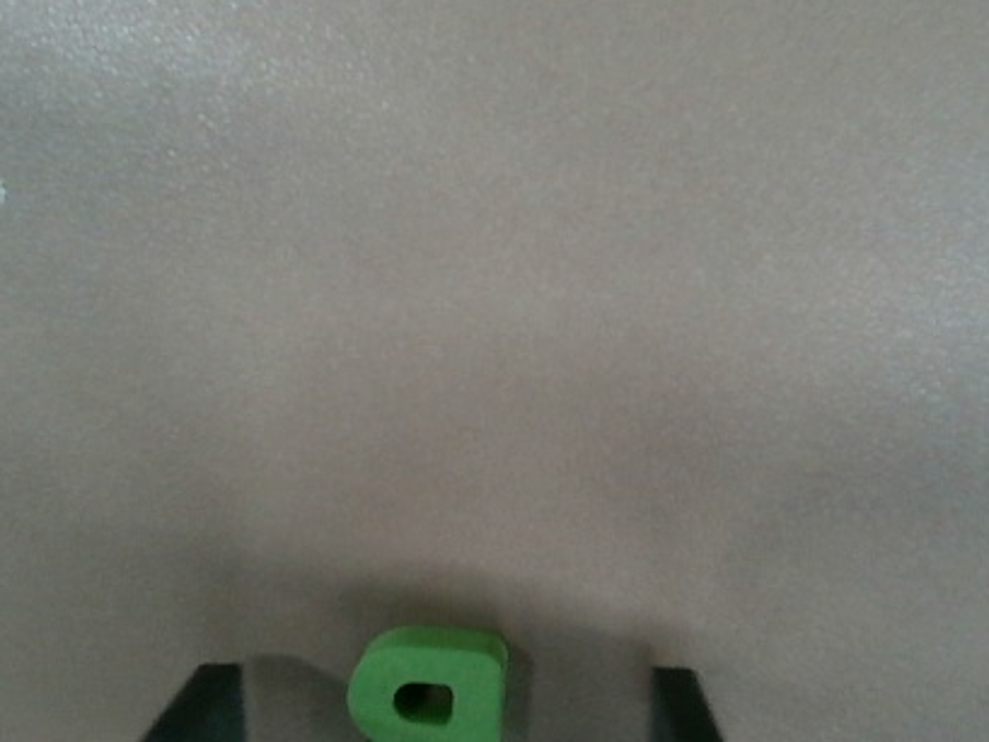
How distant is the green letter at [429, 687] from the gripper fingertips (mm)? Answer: That's about 13 millimeters.
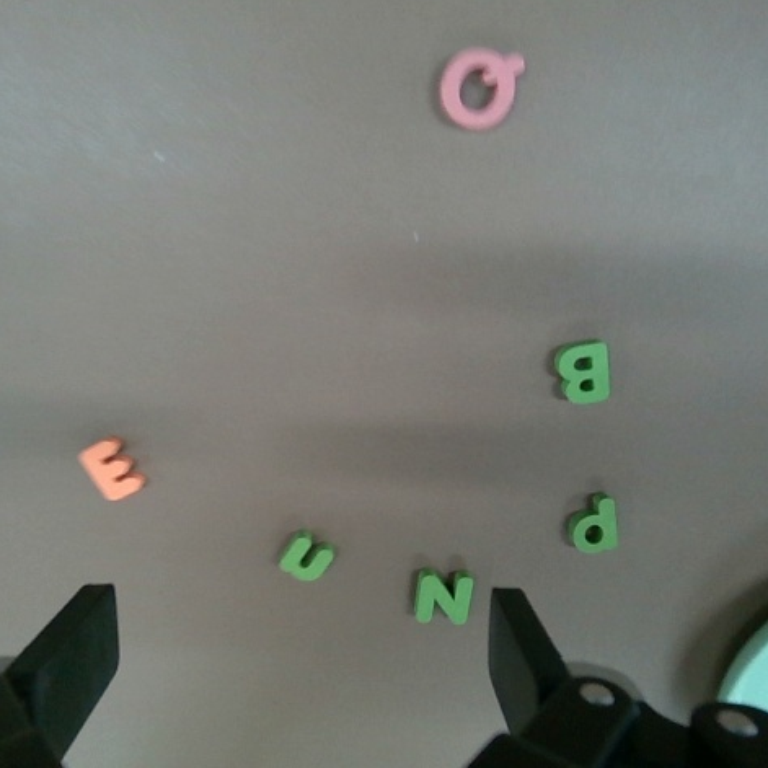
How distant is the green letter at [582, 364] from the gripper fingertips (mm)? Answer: That's about 222 millimeters.
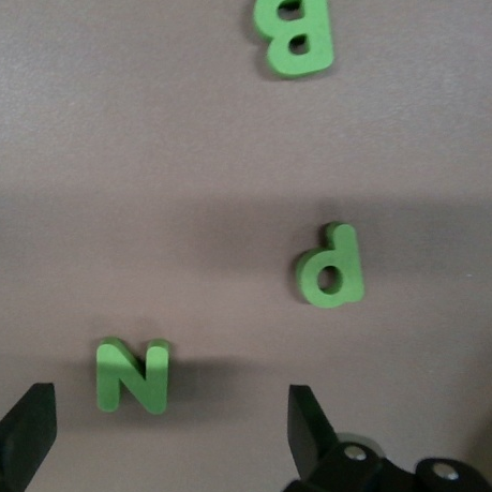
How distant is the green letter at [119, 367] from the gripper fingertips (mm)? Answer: That's about 27 millimeters.
